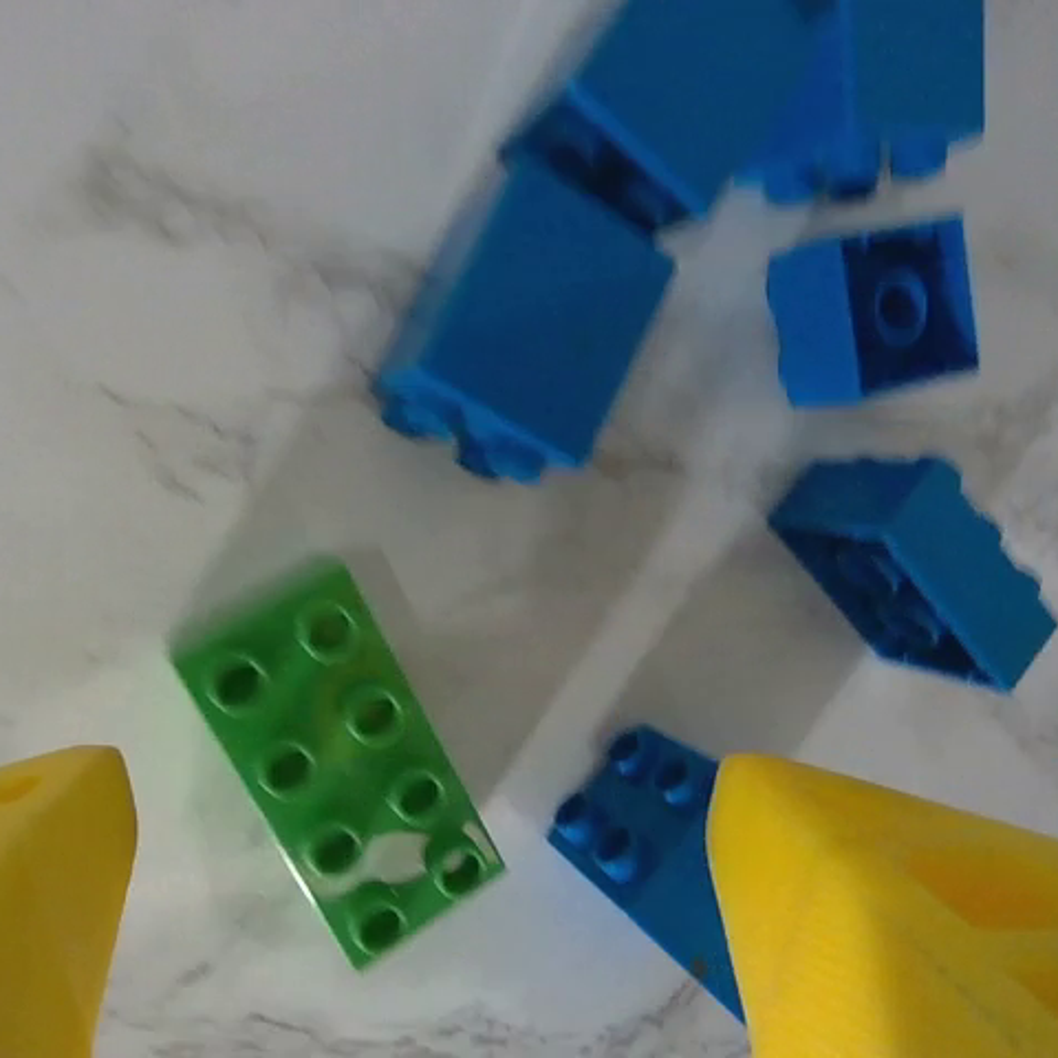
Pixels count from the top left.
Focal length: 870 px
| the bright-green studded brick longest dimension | 6.2cm |
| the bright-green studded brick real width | 3.1cm |
